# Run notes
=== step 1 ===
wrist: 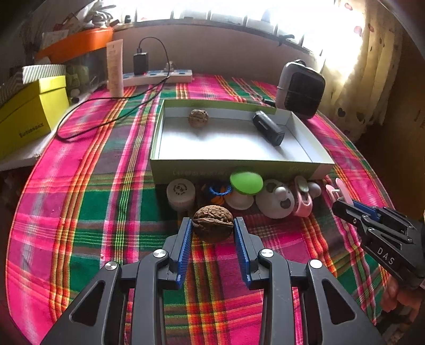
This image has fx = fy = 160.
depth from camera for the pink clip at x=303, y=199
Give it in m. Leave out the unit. 0.163
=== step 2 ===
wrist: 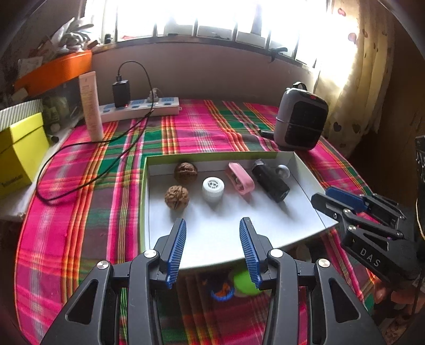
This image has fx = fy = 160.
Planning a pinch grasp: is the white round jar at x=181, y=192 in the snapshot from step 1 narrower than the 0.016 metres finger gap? no
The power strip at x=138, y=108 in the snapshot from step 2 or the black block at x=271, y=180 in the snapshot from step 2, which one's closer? black block
